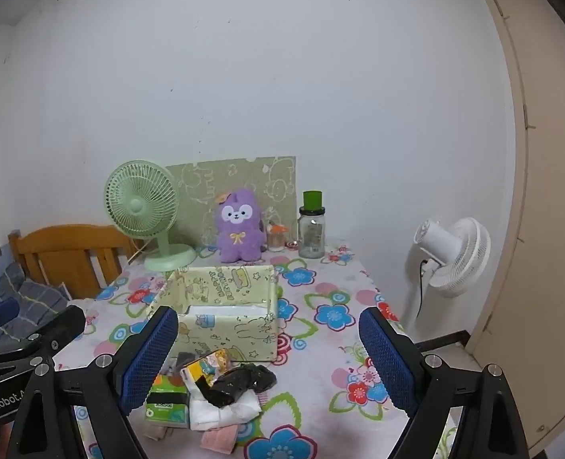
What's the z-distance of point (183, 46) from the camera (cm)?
59.5 cm

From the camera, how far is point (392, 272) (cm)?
89.5 cm

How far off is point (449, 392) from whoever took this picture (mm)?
50 mm

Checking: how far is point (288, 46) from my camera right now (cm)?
62.5 cm

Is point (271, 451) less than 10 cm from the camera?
no

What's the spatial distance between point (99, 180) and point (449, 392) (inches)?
39.8 in

